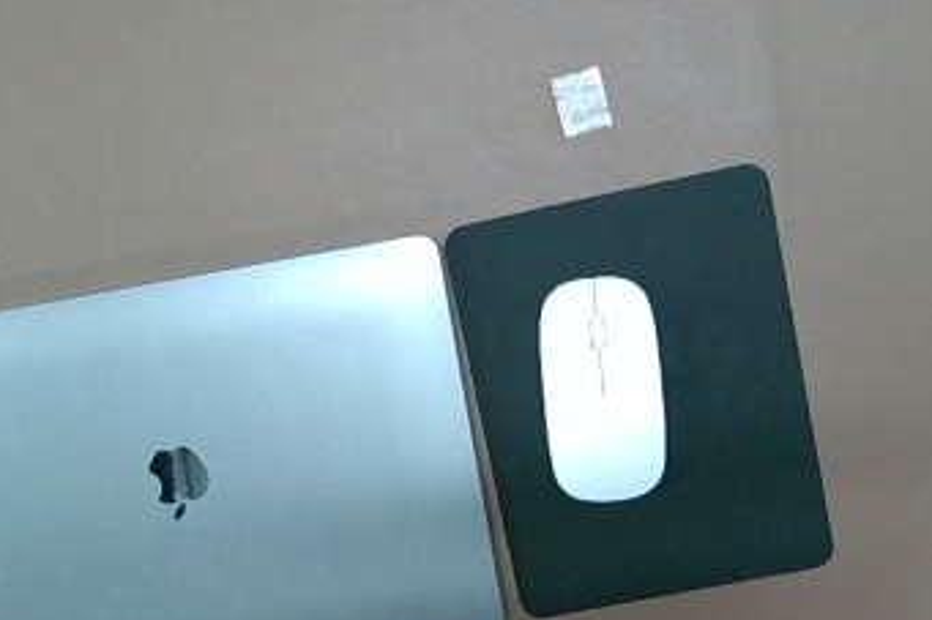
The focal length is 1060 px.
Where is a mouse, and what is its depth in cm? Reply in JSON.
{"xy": [594, 323], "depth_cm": 53.4}
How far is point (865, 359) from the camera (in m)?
0.530
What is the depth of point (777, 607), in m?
0.550
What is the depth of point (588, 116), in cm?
52.3
